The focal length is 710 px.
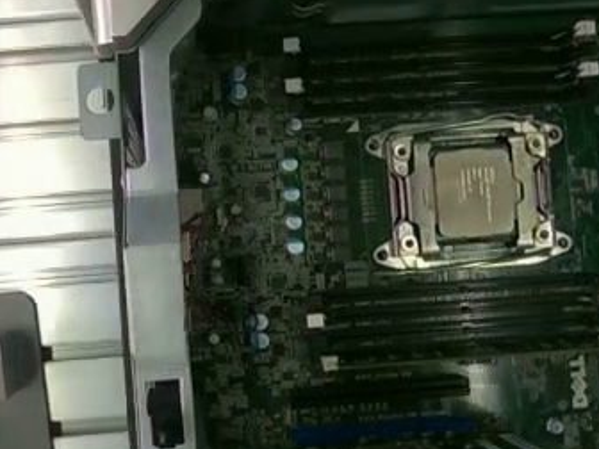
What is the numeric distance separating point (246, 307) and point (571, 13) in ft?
0.742

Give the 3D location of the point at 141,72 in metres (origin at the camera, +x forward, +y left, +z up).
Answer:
(0.219, 0.050, 0.048)

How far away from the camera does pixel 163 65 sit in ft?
0.722

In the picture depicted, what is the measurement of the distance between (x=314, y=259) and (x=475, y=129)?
10.5 cm

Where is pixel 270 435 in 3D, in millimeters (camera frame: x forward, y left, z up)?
(355, 15, -106)

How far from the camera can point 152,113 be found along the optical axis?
219 mm

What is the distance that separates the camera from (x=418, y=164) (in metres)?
0.367

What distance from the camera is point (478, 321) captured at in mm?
374

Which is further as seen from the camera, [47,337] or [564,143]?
[564,143]

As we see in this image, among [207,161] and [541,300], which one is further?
[541,300]

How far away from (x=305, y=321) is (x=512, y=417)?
11.7 cm

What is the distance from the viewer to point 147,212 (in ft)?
0.693

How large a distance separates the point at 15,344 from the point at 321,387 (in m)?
0.157

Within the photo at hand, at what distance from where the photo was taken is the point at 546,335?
37.9cm

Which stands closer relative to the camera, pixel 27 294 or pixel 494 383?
pixel 27 294

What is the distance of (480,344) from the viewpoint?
37.4 cm

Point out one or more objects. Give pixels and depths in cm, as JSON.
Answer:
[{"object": "processor socket", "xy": [469, 195], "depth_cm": 37.0}]

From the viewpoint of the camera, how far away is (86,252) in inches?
14.22
